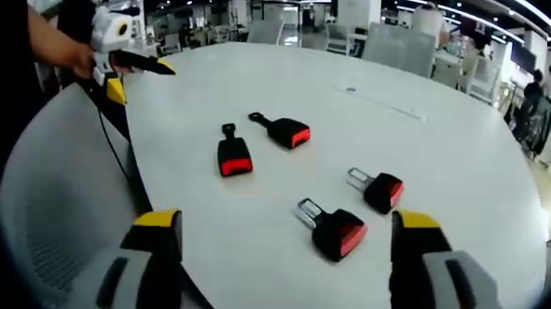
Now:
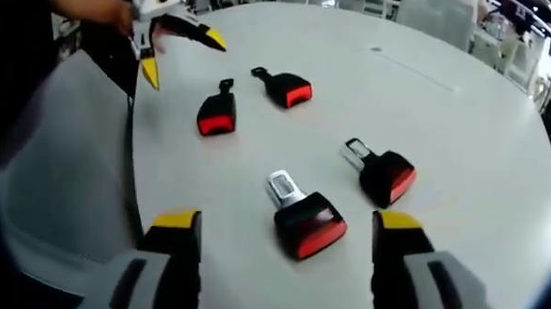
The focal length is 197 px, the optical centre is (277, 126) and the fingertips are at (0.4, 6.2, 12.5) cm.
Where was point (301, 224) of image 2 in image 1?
[335, 232]
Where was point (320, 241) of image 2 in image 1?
[351, 243]
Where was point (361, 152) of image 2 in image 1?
[360, 177]
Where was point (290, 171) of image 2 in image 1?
[310, 198]
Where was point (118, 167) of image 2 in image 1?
[133, 210]
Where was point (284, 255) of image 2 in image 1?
[324, 258]
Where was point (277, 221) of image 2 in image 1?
[313, 235]
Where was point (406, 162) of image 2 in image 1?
[396, 178]
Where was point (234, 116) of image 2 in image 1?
[250, 158]
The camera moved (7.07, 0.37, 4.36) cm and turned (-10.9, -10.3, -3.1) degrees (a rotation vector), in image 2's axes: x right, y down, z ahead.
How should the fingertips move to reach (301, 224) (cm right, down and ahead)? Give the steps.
Same point in image 1: (335, 232)
Lens distortion: too large to triangulate
Estimated depth ≈ 14.0 cm
Right of the camera ≈ 1.9 cm
Down from the camera ≈ 7.7 cm
Offset = (right, down, depth) − fingertips = (1.9, 7.7, 14.0) − (0.4, 6.2, 12.5) = (1.5, 1.5, 1.5) cm
If I closed now, would that point be between the fingertips? maybe
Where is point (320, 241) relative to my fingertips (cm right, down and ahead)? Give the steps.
Same point in image 1: (351, 243)
Lens distortion: too large to triangulate
Estimated depth ≈ 13.2 cm
Right of the camera ≈ 3.3 cm
Down from the camera ≈ 8.9 cm
Offset = (right, down, depth) − fingertips = (3.3, 8.9, 13.2) − (0.4, 6.2, 12.5) = (2.9, 2.7, 0.7) cm
If I closed now, would that point be between the fingertips? no
